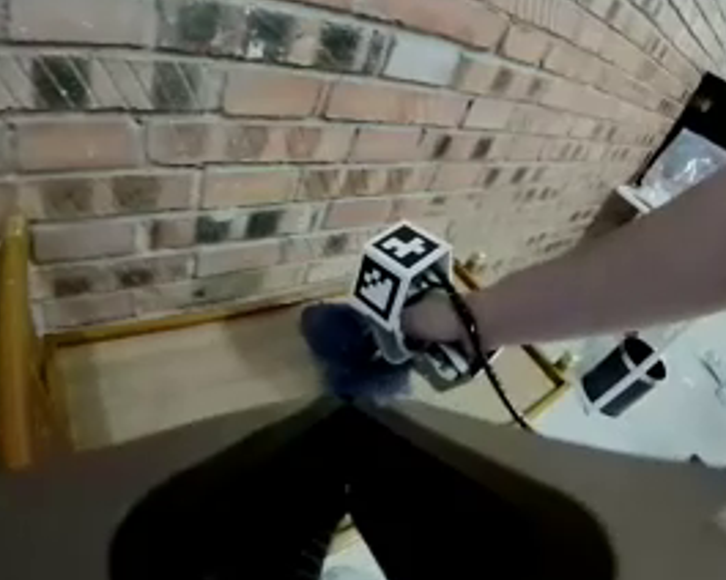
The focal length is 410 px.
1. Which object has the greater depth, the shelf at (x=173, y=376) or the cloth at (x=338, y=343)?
the cloth
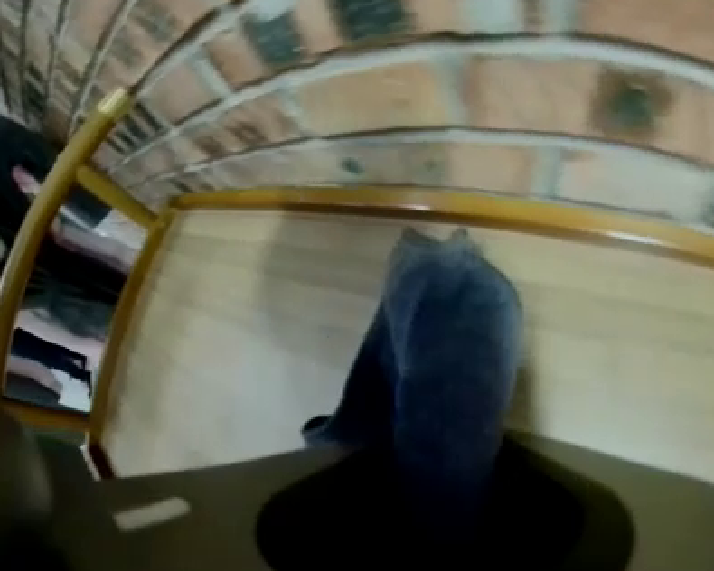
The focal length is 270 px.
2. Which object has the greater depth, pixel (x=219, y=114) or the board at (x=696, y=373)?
pixel (x=219, y=114)
